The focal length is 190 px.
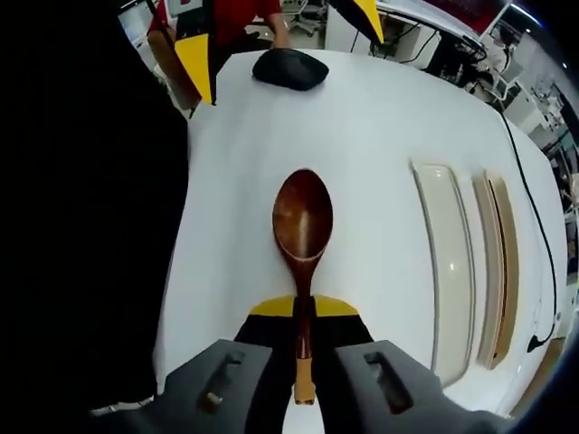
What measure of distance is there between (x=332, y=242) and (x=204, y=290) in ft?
0.353

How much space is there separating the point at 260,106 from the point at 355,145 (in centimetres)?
11.2

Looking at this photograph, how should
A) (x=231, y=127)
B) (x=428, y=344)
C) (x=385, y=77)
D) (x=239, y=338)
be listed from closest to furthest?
(x=239, y=338) → (x=428, y=344) → (x=231, y=127) → (x=385, y=77)

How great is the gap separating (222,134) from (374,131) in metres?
0.156

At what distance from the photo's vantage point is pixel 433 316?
0.382 feet

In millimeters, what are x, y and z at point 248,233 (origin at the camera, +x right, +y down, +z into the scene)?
(-39, 17, 143)

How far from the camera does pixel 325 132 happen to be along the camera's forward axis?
0.566 feet

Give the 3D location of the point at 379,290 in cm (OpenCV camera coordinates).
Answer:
(6.1, 6.0, 12.7)

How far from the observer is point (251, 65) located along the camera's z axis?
0.221 meters

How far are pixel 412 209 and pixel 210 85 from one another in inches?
7.11

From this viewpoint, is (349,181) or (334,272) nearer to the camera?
(334,272)

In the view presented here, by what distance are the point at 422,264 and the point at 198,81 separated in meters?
0.211

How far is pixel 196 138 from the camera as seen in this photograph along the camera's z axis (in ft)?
0.575

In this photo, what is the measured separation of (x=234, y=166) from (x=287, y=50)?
172mm

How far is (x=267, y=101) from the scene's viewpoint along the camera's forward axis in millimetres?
189

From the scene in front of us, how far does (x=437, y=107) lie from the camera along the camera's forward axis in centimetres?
19.5

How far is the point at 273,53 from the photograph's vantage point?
17.7cm

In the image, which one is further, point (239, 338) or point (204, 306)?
point (204, 306)

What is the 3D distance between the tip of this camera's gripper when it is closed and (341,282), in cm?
2.0

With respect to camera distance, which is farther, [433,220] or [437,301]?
[433,220]

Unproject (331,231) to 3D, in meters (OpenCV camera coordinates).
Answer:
(0.022, 0.013, 0.130)

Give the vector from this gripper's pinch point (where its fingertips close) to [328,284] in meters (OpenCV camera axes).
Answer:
(0.010, -0.003, 0.003)

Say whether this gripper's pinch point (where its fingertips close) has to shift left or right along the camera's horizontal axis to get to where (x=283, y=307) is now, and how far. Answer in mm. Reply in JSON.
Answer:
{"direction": "left", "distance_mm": 19}

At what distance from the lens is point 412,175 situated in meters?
0.157

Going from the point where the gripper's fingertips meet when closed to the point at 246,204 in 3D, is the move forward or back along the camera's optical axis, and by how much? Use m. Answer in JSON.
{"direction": "forward", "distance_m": 0.022}

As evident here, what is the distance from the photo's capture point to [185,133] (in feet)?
0.557

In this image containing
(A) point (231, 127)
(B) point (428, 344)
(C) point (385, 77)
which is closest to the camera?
(B) point (428, 344)
